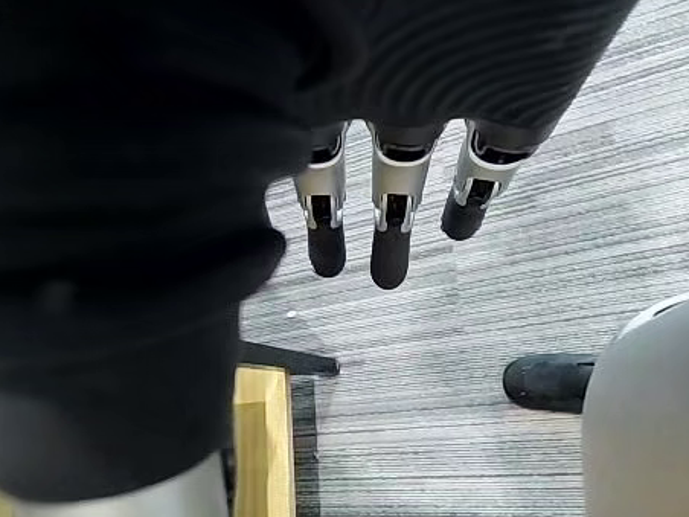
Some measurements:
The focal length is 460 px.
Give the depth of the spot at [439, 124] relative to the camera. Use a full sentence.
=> The spot at [439, 124] lies at roughly 3.7 inches from the camera.
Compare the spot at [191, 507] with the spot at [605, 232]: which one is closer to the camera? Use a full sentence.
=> Of the spot at [191, 507] and the spot at [605, 232], the shallower in depth is the spot at [191, 507].
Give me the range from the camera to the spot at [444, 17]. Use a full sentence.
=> The z-distance from the camera to the spot at [444, 17] is 2.4 inches.
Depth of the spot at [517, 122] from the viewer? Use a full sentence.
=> The z-distance from the camera to the spot at [517, 122] is 3.6 inches.
